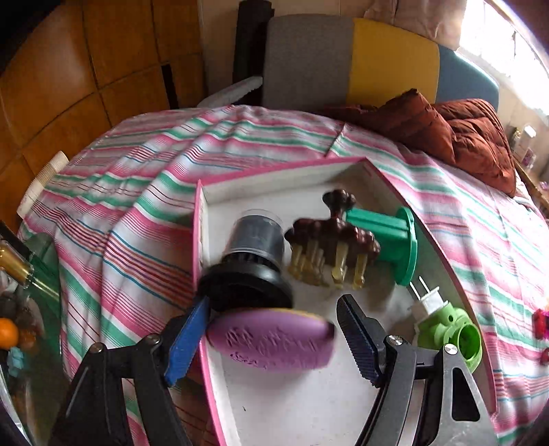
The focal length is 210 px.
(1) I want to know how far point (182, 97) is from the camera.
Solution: around 88.3 centimetres
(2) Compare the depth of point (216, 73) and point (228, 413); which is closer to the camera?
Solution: point (228, 413)
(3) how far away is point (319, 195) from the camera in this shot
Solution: around 21.5 centimetres
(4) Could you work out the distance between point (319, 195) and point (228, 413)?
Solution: around 21.0 centimetres
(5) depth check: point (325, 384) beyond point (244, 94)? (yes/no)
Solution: no
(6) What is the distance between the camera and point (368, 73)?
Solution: around 57.8 centimetres
